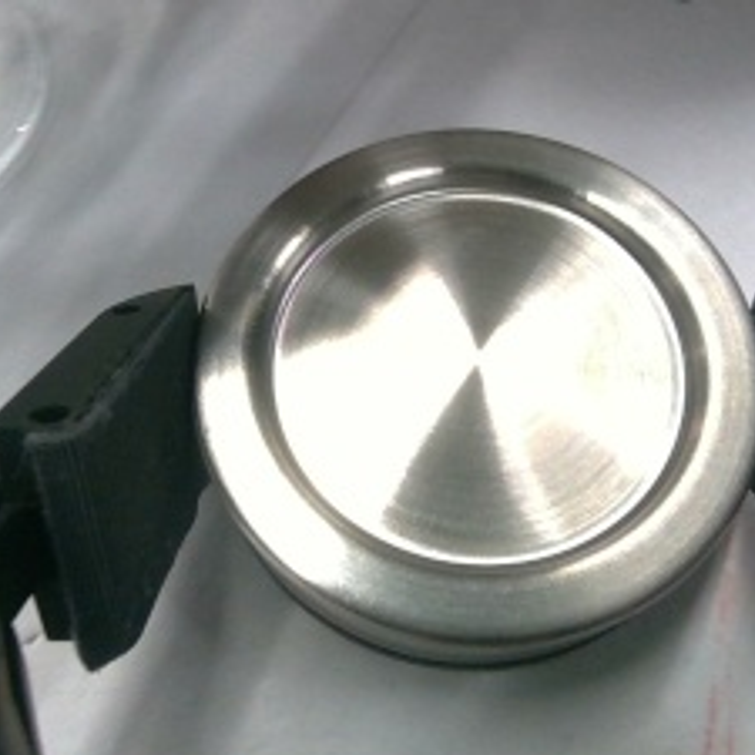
Input: How far from the camera would you say the round brushed-steel lid @ [481, 377] is?
Output: 8.5 cm
Input: Check whether the round brushed-steel lid @ [481, 377] measures more than 9.3 cm from side to side. True or false?
Output: false
